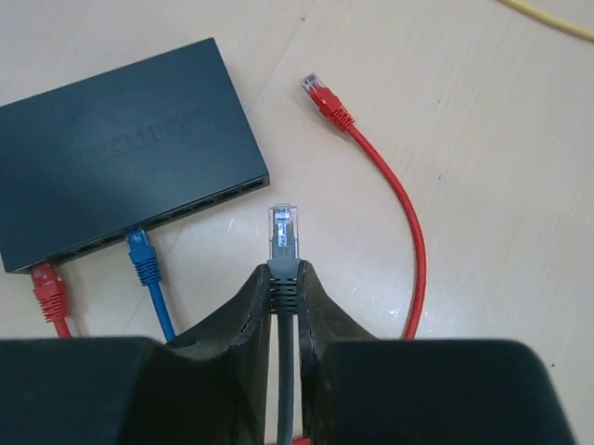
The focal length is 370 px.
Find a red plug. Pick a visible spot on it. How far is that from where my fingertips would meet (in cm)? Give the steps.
Where the fingertips would meet: at (285, 272), depth ≈ 14.9 cm
Red plug: at (50, 287), depth ≈ 21.0 cm
Forward = object depth - fingertip depth = 21.0 - 14.9 = 6.1 cm
Right of the fingertips ≈ -13.8 cm
Down from the fingertips ≈ 1.7 cm
Distance = √(forward² + right² + down²) = √(6.1² + (-13.8)² + 1.7²) = 15.2 cm
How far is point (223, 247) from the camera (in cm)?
23.7
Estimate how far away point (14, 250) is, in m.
0.204
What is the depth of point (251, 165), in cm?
22.3
